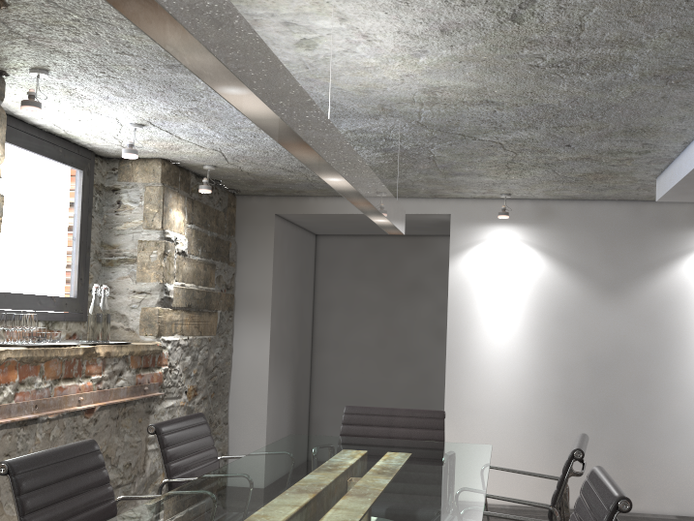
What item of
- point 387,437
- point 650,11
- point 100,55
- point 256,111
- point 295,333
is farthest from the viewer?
point 295,333

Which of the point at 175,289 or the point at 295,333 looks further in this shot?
the point at 295,333

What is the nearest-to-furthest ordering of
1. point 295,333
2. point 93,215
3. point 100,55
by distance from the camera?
point 100,55 → point 93,215 → point 295,333

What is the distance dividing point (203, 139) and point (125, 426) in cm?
158

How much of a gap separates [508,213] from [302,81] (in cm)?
278

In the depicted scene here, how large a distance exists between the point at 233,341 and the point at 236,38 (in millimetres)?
4989

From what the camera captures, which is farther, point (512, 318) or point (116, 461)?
point (512, 318)

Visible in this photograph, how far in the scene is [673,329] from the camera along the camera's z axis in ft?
18.9

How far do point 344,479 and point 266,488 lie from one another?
296 mm

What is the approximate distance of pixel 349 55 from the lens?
3.03 m

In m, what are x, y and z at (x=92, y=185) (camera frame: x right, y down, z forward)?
(-1.44, -0.42, 4.98)

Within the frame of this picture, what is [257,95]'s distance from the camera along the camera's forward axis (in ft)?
5.32

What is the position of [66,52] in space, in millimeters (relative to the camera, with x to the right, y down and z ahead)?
(-1004, -743, 3164)

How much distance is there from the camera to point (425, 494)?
2550mm

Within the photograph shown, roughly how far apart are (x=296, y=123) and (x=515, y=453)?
4507mm

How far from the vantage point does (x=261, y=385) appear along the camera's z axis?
6278 millimetres

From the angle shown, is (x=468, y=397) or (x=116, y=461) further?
(x=468, y=397)

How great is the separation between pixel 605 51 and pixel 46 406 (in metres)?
2.69

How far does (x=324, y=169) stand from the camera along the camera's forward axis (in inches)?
92.4

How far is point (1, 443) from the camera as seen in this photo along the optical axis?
3.47 m

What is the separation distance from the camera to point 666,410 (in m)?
5.74

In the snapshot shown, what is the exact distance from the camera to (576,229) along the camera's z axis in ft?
19.5

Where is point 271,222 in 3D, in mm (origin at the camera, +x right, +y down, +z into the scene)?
(-553, -279, 6365)
